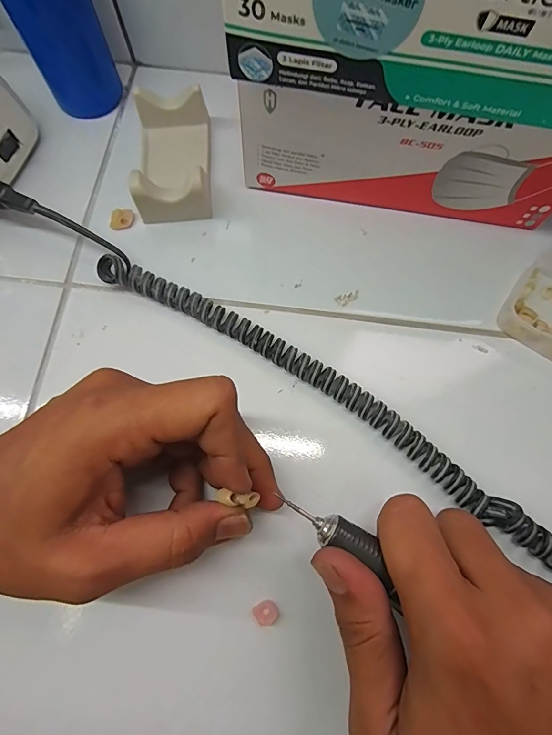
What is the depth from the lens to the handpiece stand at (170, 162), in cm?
25.2
